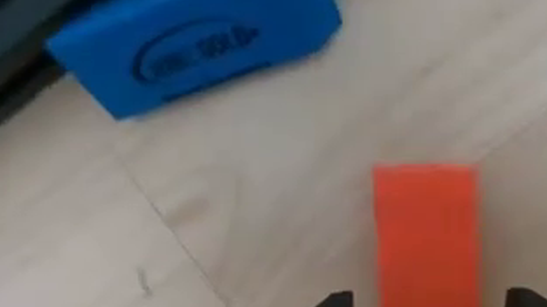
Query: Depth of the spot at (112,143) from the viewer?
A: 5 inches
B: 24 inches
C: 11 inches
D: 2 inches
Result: A
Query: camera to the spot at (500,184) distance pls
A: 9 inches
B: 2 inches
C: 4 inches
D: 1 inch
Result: C
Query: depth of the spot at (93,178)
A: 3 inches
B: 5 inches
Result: B
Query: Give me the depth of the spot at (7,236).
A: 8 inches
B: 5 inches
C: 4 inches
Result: B
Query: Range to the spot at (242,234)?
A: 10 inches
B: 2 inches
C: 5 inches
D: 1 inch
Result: C
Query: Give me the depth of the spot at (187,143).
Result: 5 inches.
